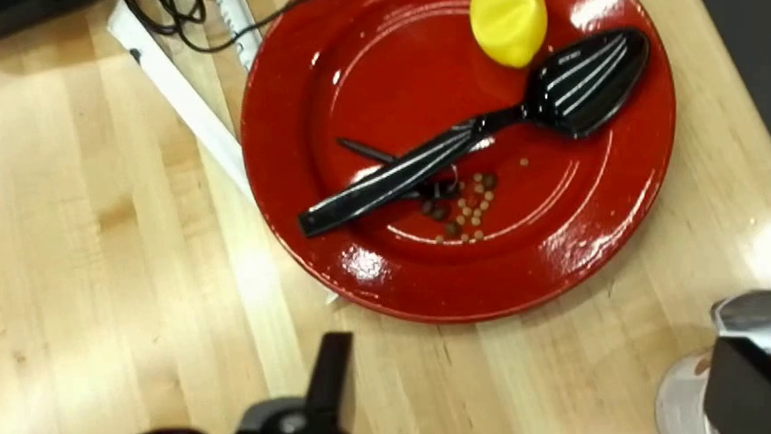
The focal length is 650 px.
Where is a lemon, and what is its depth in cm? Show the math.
Pixel: (508, 19)
Edges: (469, 12), (547, 23)
Apparent size = √((547 − 469)² + (23 − 12)²) = 79 px
Actual size ≈ 4.8 cm
Depth = focal length × actual size / apparent size = 650 × 4.8 / 79 = 39.5 cm
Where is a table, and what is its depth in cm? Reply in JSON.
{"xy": [68, 320], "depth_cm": 42.6}
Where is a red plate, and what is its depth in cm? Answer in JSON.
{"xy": [457, 299], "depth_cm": 38.3}
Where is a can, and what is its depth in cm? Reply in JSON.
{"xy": [683, 422], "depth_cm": 32.7}
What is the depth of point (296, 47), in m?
0.430
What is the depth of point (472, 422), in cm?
38.6
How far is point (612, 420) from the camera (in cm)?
37.7
